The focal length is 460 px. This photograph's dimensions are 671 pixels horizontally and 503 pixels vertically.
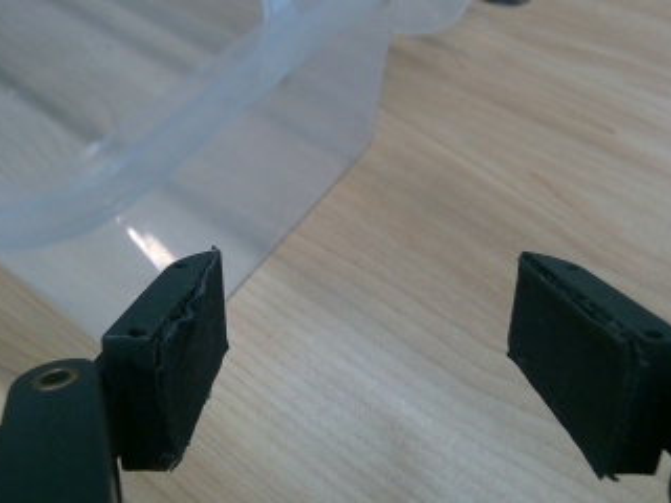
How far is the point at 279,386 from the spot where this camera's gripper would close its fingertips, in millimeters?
81

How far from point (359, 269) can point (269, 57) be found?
15.0 centimetres

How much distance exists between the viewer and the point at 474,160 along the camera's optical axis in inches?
9.33

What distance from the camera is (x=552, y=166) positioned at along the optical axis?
238mm

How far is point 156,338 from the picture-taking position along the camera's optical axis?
0.220 feet

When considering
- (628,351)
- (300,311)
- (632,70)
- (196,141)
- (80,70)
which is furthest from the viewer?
(632,70)

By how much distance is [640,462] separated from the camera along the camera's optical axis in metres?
0.07

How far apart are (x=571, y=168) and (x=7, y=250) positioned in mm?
272

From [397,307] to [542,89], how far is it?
171 mm

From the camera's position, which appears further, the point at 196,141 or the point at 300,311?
the point at 196,141

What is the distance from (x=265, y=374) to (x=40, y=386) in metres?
0.12

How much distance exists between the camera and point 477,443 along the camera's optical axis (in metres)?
0.17

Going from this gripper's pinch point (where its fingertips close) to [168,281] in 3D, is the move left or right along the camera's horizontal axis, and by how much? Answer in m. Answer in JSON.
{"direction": "left", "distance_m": 0.038}

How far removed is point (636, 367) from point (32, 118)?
0.28 m

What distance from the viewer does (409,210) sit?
8.61 inches

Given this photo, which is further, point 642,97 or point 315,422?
point 642,97

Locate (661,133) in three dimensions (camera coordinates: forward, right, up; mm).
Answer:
(255, 181, 66)

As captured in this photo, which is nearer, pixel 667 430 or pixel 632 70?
pixel 667 430

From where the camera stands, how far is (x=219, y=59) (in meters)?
0.27

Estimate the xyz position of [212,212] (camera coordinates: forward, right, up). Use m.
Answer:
(0.210, -0.057, 0.018)

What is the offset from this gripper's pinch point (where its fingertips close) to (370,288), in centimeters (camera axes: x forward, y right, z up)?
(8.4, 0.8, -0.9)

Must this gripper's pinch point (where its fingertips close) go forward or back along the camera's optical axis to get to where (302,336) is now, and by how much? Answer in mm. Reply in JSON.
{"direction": "forward", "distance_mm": 72}

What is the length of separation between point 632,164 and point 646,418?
0.22m

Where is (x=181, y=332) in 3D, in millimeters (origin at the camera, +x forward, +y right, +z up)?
(74, -25, -13)

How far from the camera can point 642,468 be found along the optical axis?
72 mm

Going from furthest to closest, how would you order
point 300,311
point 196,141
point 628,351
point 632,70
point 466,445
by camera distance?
point 632,70, point 196,141, point 300,311, point 466,445, point 628,351

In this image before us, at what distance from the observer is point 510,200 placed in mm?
225
